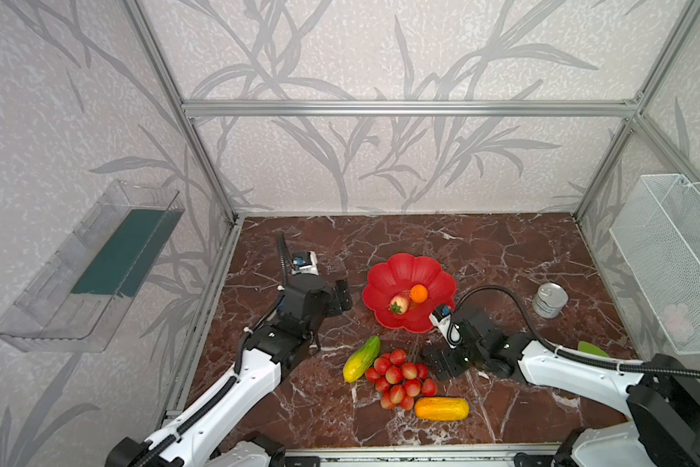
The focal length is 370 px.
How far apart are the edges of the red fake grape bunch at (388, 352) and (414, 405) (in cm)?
12.9
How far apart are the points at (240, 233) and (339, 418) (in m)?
0.677
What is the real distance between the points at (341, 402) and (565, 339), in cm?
59.6
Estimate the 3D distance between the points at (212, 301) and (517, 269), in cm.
89.9
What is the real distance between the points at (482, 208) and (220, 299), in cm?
88.5
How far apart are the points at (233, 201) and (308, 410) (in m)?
0.736
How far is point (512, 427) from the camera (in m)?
0.821
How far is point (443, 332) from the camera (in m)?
0.801
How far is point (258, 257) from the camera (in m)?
1.126
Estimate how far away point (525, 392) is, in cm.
87.2
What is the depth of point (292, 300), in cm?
60.4
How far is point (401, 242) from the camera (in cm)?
116.9
